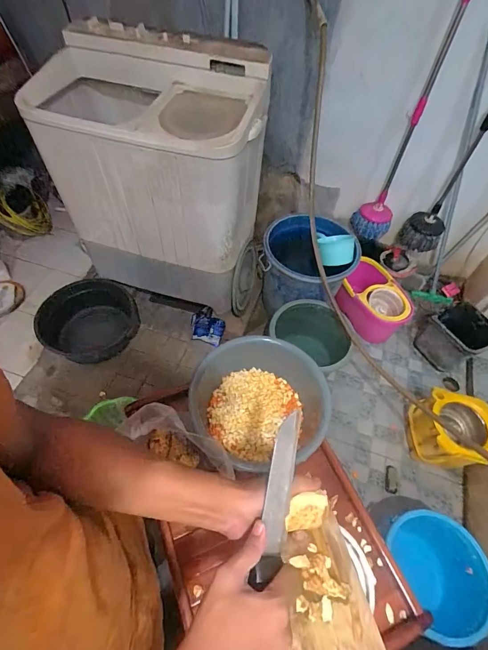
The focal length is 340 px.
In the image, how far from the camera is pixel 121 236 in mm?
1300

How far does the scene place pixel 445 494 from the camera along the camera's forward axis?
133.4 cm

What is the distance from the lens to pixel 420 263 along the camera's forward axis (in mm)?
1818

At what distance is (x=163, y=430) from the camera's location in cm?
66.8

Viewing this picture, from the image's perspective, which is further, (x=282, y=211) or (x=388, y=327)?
(x=282, y=211)

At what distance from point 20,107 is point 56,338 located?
3.035 feet

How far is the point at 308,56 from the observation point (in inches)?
60.70

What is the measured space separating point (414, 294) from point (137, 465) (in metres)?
1.905

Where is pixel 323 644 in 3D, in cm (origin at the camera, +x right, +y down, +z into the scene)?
(11.2, 44.6, 47.5)

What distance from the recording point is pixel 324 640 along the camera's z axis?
478mm

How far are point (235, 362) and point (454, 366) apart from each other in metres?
1.290

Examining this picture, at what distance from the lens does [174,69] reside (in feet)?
3.448

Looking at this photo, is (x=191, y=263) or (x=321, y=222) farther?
(x=321, y=222)

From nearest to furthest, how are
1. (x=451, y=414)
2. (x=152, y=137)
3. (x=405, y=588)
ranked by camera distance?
(x=405, y=588) → (x=152, y=137) → (x=451, y=414)

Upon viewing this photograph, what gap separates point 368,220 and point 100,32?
128.6 centimetres

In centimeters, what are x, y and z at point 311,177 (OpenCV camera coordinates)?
(34.5, -75.7, 174.2)

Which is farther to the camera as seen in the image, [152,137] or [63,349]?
[63,349]

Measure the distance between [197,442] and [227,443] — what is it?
0.452 ft

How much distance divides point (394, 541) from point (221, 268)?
1097mm

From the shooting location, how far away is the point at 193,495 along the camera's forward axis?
1.232ft

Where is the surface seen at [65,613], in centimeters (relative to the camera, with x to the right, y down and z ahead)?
(-14.1, 22.8, 26.8)

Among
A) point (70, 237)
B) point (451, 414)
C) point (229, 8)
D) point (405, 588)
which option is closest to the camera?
point (405, 588)

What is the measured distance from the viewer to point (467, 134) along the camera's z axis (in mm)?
1509
